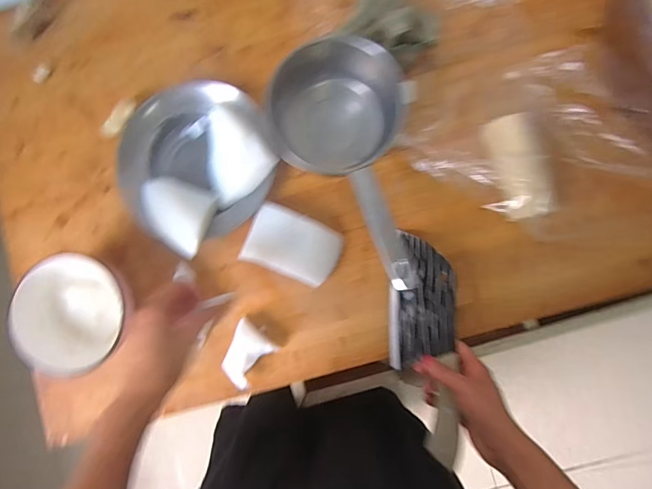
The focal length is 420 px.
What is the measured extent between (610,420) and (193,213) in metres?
1.288

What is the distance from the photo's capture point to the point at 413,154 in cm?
55.1

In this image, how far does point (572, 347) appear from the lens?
1215mm

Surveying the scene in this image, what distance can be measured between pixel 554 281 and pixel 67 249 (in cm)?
64.2

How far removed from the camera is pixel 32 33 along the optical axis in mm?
564

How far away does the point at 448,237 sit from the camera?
0.555m

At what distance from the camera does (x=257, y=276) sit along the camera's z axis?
1.823ft

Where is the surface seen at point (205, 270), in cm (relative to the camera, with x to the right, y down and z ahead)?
(-16.2, 3.5, 54.5)

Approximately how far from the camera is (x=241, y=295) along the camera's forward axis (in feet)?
1.816

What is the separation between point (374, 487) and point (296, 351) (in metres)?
0.183

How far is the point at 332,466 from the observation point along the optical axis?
44.9 cm

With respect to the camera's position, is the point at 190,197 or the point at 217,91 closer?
the point at 217,91

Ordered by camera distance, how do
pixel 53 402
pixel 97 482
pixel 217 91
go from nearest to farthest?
pixel 97 482 → pixel 217 91 → pixel 53 402

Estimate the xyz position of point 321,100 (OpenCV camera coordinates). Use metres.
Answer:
(-0.007, -0.188, 0.548)

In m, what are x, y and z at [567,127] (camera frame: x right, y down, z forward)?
(0.298, -0.146, 0.544)

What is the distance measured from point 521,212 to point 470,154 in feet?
0.318

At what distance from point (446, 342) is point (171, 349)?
0.311 m

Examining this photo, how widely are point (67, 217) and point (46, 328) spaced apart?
15.7 cm

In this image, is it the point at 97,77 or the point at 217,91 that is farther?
the point at 97,77

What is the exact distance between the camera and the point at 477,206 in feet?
1.763

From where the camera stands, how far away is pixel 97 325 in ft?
1.749

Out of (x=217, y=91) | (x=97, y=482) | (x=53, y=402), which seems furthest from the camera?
(x=53, y=402)
